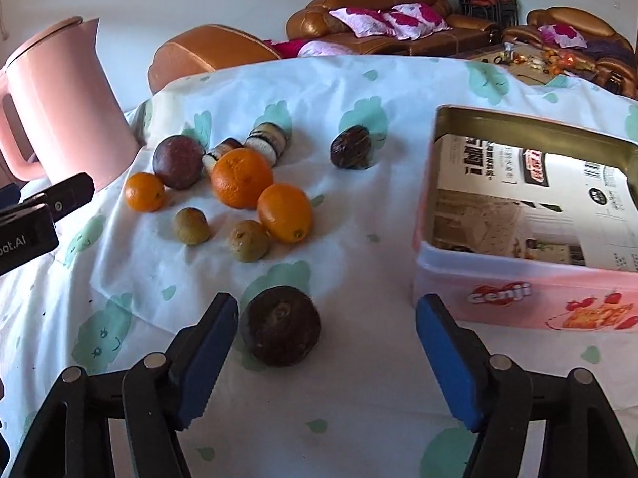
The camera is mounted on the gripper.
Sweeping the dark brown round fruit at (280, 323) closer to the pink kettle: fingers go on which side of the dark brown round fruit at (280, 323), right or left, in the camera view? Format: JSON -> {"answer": "right"}
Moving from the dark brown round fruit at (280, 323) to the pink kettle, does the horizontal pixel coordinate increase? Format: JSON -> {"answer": "no"}
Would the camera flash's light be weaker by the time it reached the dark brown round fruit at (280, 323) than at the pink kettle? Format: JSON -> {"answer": "no"}
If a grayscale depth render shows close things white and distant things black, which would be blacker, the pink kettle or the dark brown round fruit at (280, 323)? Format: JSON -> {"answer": "the pink kettle"}
